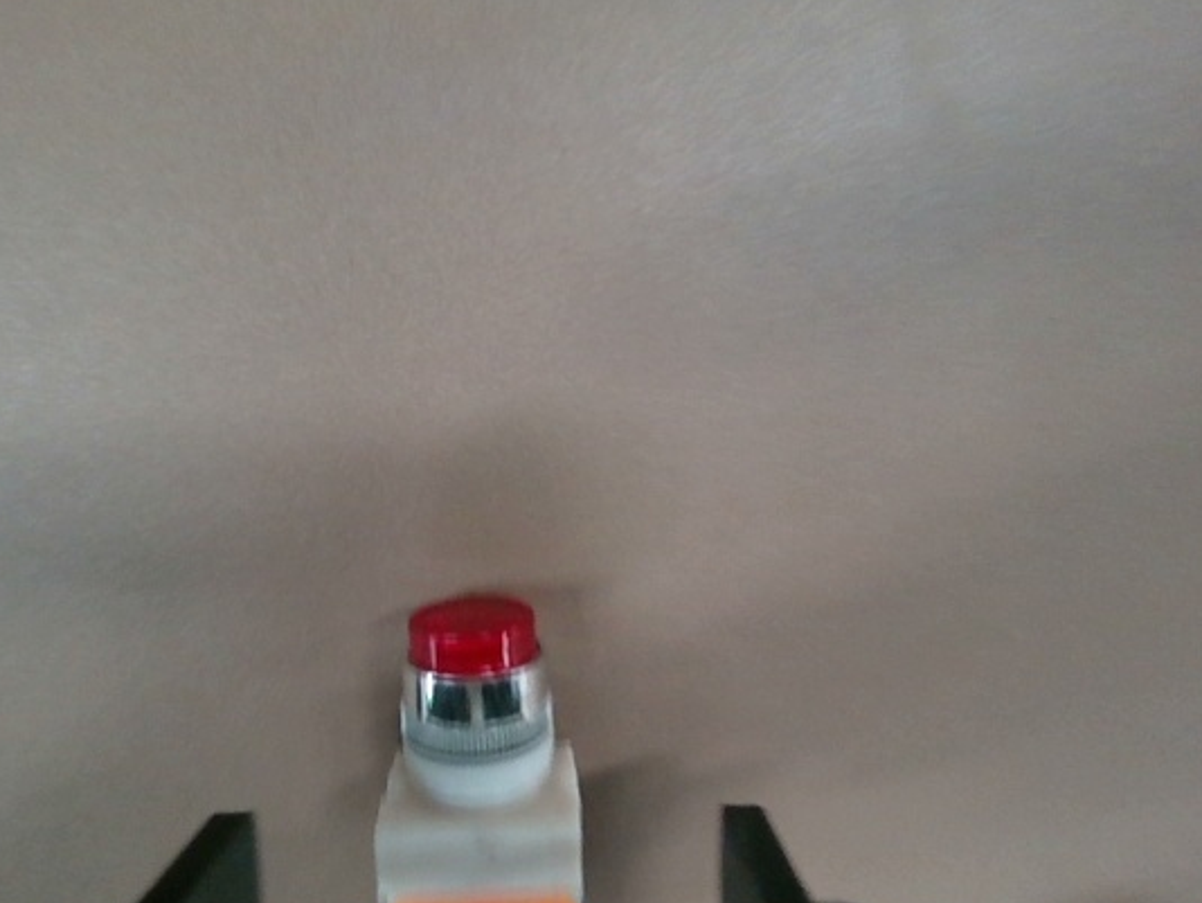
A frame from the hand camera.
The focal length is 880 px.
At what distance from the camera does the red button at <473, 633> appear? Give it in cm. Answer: 14.8 cm.
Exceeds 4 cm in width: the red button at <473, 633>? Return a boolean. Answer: False
